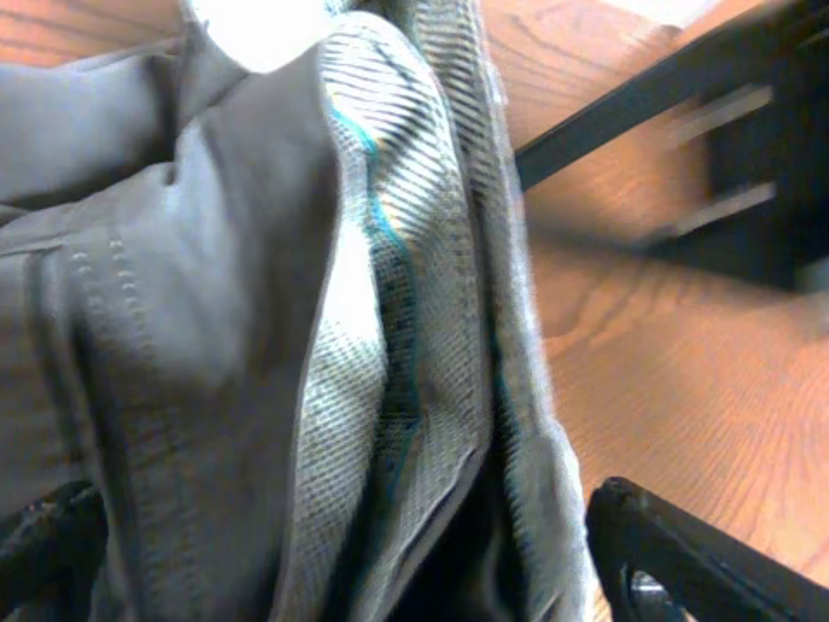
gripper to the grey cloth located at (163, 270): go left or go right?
Left.
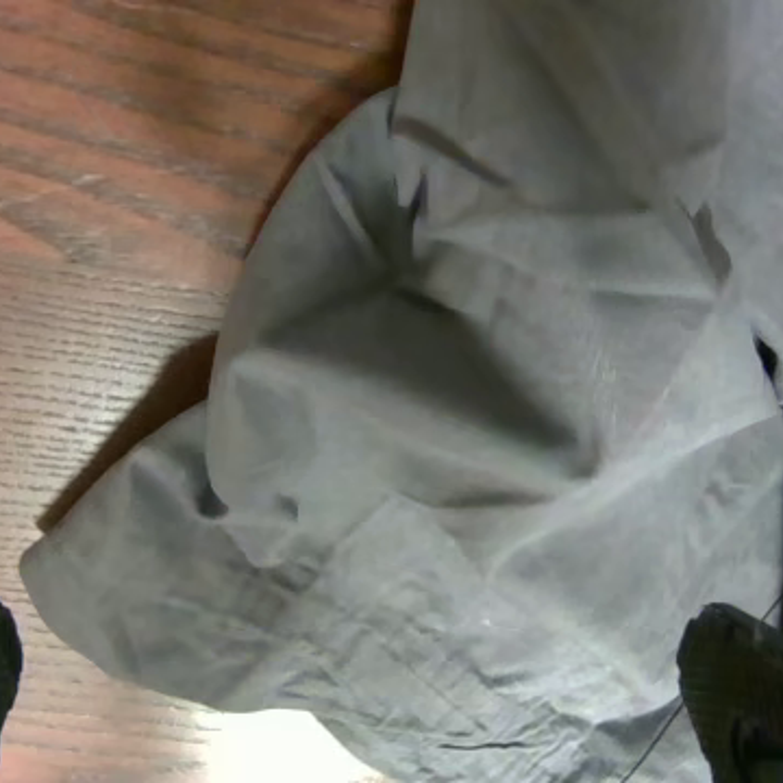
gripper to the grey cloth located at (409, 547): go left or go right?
Right.
